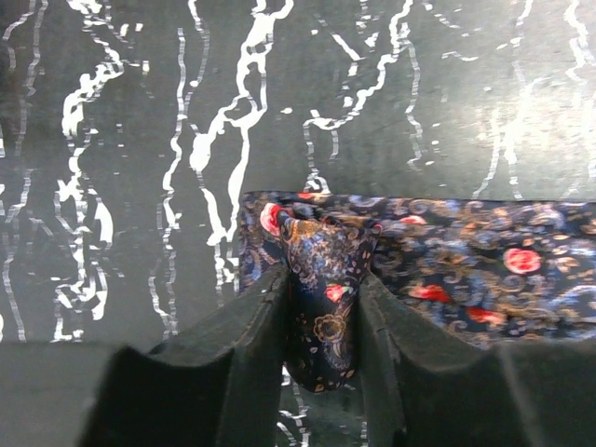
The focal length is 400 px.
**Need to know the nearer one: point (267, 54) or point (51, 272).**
point (267, 54)

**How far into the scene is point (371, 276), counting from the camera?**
13.1 cm

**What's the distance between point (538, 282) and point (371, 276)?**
7.2 cm

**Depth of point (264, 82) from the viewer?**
20.9 cm

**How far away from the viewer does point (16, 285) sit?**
31.2 cm

